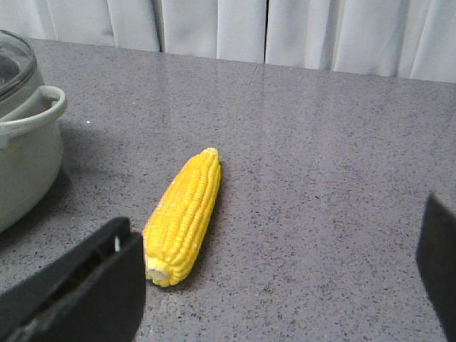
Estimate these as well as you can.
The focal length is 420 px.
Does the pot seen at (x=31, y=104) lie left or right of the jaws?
Left, that's it.
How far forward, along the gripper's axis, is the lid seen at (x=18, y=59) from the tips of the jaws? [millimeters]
Looks like 308 millimeters.
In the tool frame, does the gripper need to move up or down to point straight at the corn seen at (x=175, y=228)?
It's down.
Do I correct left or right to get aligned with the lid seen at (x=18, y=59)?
Left, as far as I can tell.
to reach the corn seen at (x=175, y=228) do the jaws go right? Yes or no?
no
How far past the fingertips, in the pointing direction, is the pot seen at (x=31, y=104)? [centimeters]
Looks like 25.4 centimeters.
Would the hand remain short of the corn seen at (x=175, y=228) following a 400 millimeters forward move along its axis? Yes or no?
no
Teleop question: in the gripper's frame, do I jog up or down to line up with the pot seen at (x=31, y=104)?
Move the gripper down.
